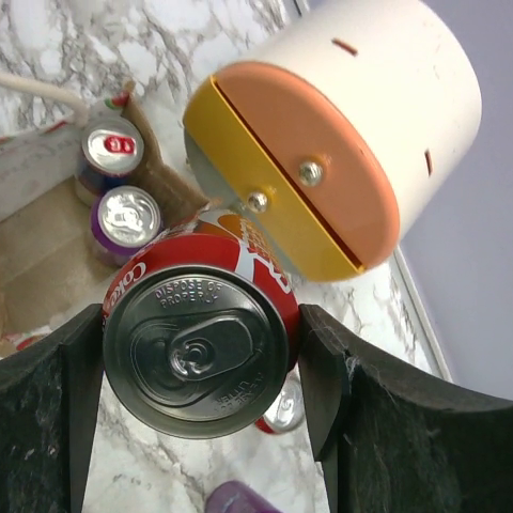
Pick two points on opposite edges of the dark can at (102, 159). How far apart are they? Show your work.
True size ≈ 4.4 cm
Edges: (81, 145), (128, 176)
Apparent size = √((128 − 81)² + (176 − 145)²) = 56 px
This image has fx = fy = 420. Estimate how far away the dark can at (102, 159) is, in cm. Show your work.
Distance from the camera = focal length × true size ÷ apparent size = 420 × 4.4 ÷ 56 = 33.0 cm
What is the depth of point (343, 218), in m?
0.355
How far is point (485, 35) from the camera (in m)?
0.450
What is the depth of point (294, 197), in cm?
37.0
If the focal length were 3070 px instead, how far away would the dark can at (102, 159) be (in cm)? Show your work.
Distance from the camera = focal length × true size ÷ apparent size = 3070 × 4.4 ÷ 56 = 241.2 cm
